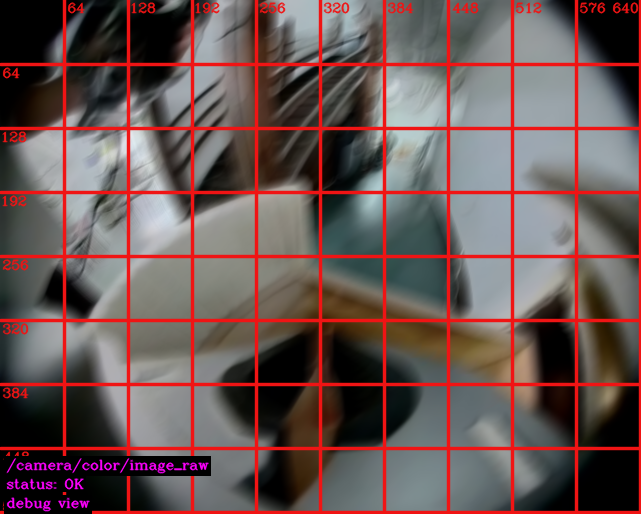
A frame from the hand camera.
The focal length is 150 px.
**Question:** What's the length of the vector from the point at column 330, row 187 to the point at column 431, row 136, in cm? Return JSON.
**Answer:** {"value_cm": 285}

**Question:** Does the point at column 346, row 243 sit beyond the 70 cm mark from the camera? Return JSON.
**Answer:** {"value": true}

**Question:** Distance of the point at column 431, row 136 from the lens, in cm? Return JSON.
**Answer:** {"value_cm": 229}

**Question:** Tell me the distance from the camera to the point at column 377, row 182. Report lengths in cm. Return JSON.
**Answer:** {"value_cm": 219}

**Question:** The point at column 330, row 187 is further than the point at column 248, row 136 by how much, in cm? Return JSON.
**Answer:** {"value_cm": 129}

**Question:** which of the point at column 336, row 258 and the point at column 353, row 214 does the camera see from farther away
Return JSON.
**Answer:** {"value": "point at column 353, row 214"}

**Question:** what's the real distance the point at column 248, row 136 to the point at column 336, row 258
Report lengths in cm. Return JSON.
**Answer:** {"value_cm": 92}

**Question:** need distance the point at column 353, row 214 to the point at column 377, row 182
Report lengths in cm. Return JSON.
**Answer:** {"value_cm": 112}

